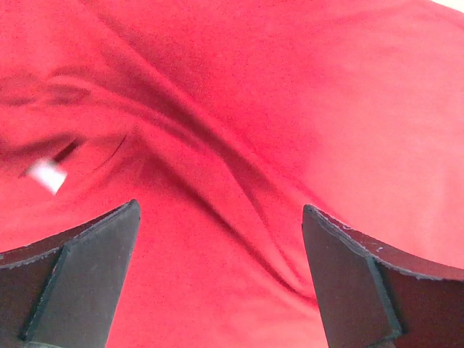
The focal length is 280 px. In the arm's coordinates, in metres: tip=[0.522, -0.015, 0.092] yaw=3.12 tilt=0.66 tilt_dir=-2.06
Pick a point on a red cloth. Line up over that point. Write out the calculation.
Red cloth: pixel (226, 114)
Where the gripper would land: (194, 174)
Gap right in the image ≈ 0.023 m
Gap up in the image ≈ 0.043 m
Image right, in the arm's axes = (cos(yaw), sin(yaw)) = (cos(3.12), sin(3.12)) = (-1.000, 0.022)
Image up, in the arm's axes = (-sin(yaw), cos(yaw)) = (-0.022, -1.000)
Move = gap right × image right + gap up × image up = 0.023 × (-1.000, 0.022) + 0.043 × (-0.022, -1.000) = (-0.024, -0.042) m
Target = tip + move = (0.522, -0.015) + (-0.024, -0.042) = (0.498, -0.057) m
Length of the move = √((-0.024)² + (-0.042)²) = 0.048 m
Already lined up (within 0.02 m)? 0.048 ≥ 0.02, so no
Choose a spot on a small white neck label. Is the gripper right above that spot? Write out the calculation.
Small white neck label: pixel (46, 172)
Where the gripper would land: (194, 174)
Gap right in the image ≈ -0.095 m
Gap up in the image ≈ 0.010 m
Image right, in the arm's axes = (cos(yaw), sin(yaw)) = (cos(3.12), sin(3.12)) = (-1.000, 0.022)
Image up, in the arm's axes = (-sin(yaw), cos(yaw)) = (-0.022, -1.000)
Move = gap right × image right + gap up × image up = -0.095 × (-1.000, 0.022) + 0.010 × (-0.022, -1.000) = (0.095, -0.012) m
Target = tip + move = (0.522, -0.015) + (0.095, -0.012) = (0.617, -0.027) m
Length of the move = √(0.095² + (-0.012)²) = 0.096 m
Lined up (within 0.02 m)? 0.096 ≥ 0.02, so no
